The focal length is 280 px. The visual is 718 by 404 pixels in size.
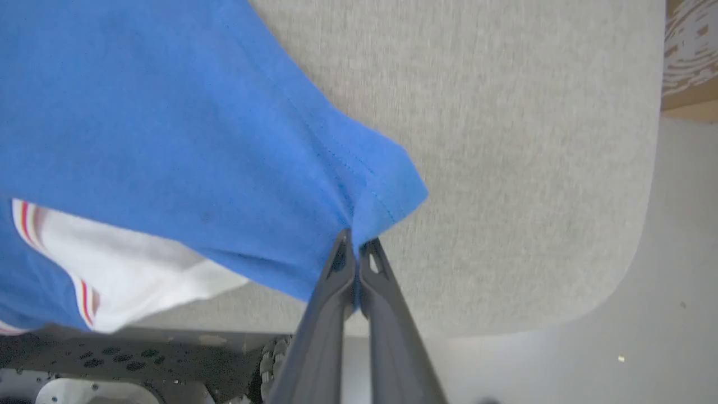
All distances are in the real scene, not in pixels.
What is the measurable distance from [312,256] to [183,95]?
106mm

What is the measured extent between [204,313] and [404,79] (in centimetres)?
17.8

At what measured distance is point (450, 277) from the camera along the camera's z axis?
17.7cm

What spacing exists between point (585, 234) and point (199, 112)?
0.25 m

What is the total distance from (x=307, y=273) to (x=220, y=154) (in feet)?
0.25

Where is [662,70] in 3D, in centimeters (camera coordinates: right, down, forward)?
(22.8, -9.8, 19.2)

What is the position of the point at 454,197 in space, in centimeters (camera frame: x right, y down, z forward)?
(5.9, -0.2, 16.9)

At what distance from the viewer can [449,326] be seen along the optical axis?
18.4 cm

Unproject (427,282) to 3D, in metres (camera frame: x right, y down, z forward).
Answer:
(0.045, 0.052, 0.176)

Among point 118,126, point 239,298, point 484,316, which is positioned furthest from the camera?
point 484,316

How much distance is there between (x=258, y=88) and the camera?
12.8 cm

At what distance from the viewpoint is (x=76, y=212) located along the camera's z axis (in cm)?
13.2

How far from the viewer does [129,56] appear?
128mm

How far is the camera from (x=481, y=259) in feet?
0.58

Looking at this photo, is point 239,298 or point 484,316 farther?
point 484,316

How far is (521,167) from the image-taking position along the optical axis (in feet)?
0.57

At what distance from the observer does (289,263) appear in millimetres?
144

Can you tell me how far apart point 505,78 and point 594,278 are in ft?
0.51

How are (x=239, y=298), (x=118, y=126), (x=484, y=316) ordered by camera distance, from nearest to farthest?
(x=118, y=126), (x=239, y=298), (x=484, y=316)

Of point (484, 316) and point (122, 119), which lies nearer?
point (122, 119)

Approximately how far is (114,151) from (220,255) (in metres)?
0.07

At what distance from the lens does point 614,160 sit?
0.611ft

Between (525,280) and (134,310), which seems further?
(525,280)
